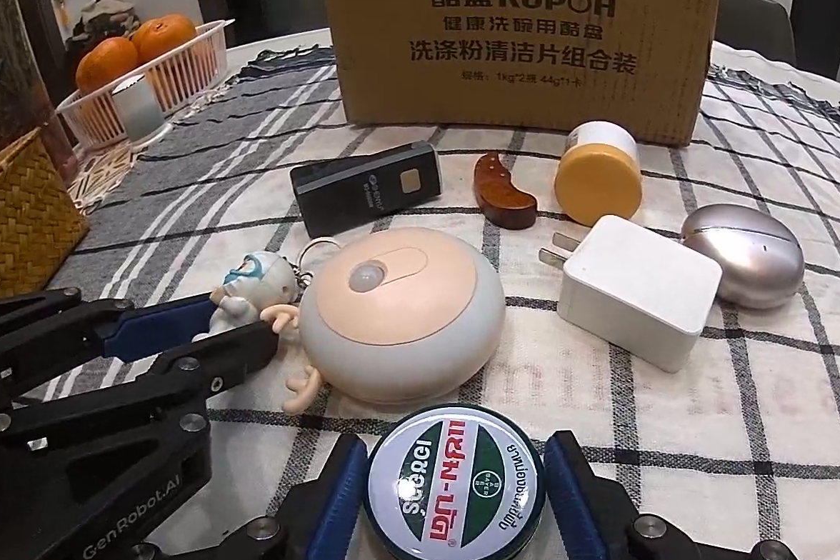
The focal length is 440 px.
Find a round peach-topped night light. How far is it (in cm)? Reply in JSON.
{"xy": [402, 314], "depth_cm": 12.8}
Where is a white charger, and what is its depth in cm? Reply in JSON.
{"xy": [638, 289], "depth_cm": 14.0}
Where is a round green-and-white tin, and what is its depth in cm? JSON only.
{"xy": [457, 500], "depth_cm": 10.3}
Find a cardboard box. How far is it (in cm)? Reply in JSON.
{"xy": [520, 18], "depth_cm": 19.7}
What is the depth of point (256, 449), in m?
0.135
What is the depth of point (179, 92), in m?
0.378
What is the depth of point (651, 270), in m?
0.145
